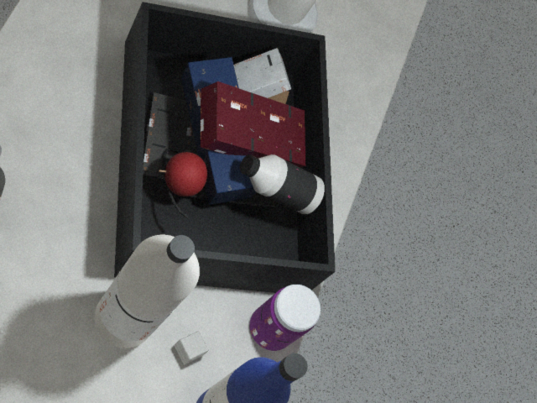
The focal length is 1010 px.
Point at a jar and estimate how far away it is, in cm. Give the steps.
Pixel: (284, 317)
Opposite edges: (271, 297), (299, 337)
Apparent size = sqrt((299 - 271)^2 + (337 - 297)^2) = 49 px
Physical size ≈ 6.9 cm
Distance from the camera = focal length * physical size / apparent size = 1010 * 6.9 / 49 = 142.2 cm
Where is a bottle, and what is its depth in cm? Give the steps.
Pixel: (147, 290)
Opposite edges: (123, 266), (171, 312)
Apparent size = sqrt((171 - 123)^2 + (312 - 266)^2) = 66 px
Physical size ≈ 8.4 cm
Distance from the camera = focal length * physical size / apparent size = 1010 * 8.4 / 66 = 128.5 cm
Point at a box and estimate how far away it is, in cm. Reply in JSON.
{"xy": [250, 124], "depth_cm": 148.8}
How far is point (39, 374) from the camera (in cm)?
139.1
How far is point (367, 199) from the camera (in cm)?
248.8
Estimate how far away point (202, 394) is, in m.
1.449
